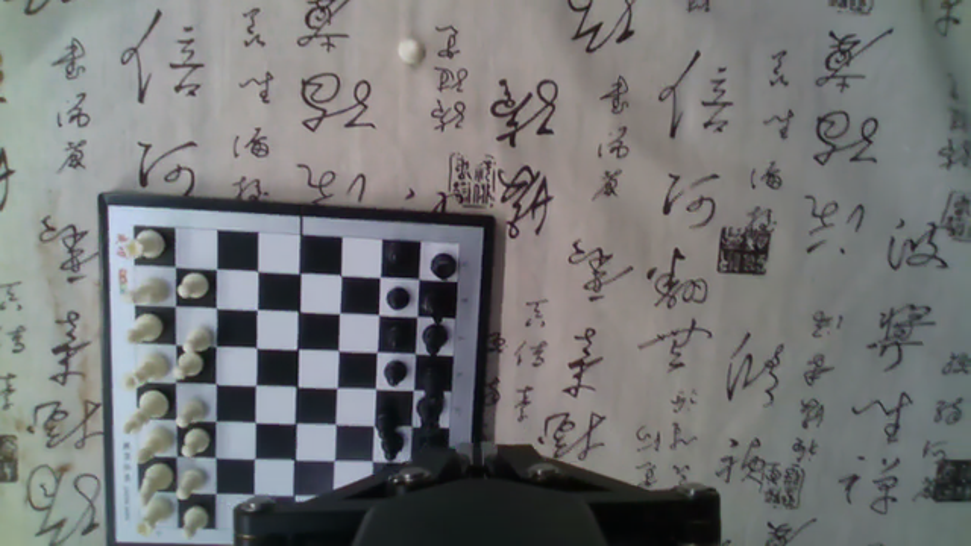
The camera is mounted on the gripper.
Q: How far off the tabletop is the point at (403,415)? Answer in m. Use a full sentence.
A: Relative to the tabletop, the height of the point at (403,415) is 0.015 m.
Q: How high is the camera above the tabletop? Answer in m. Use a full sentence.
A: The camera is 0.401 m above the tabletop.
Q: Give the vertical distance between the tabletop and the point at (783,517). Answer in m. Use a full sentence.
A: Relative to the tabletop, the height of the point at (783,517) is 0.000 m.
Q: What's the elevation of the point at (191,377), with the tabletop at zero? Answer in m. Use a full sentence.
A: Relative to the tabletop, the height of the point at (191,377) is 0.015 m.
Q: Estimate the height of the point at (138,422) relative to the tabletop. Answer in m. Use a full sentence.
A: The point at (138,422) is 0.016 m above the tabletop.
